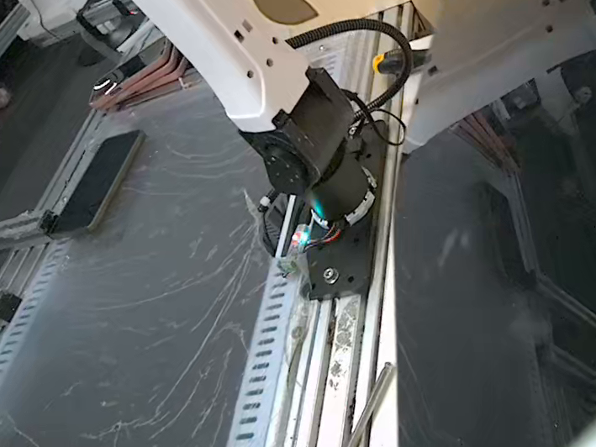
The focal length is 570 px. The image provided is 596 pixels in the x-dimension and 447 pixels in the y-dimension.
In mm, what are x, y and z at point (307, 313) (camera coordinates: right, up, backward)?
(16, -76, -536)

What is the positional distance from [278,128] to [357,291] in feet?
0.513

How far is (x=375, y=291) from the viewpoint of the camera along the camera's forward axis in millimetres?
510

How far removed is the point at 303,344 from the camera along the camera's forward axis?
521mm

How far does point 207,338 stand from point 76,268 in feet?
0.898

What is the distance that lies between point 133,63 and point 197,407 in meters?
0.651

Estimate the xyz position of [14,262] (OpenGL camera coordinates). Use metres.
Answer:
(-0.361, -0.044, -0.887)

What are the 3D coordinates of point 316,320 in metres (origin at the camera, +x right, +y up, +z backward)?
(0.024, -0.081, -0.527)

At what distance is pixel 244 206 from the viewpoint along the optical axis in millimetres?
679

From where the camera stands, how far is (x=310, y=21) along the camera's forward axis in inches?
31.54

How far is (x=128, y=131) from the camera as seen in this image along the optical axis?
93.2 centimetres

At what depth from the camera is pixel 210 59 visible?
0.425m

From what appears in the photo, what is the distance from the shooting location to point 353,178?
1.778 feet

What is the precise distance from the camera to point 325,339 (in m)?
0.511

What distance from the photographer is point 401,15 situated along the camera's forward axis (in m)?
0.728
